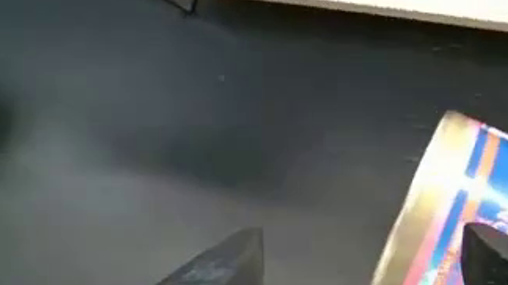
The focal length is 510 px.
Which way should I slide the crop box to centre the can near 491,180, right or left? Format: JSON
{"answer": "right"}
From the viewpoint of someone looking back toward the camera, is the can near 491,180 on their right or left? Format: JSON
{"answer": "left"}
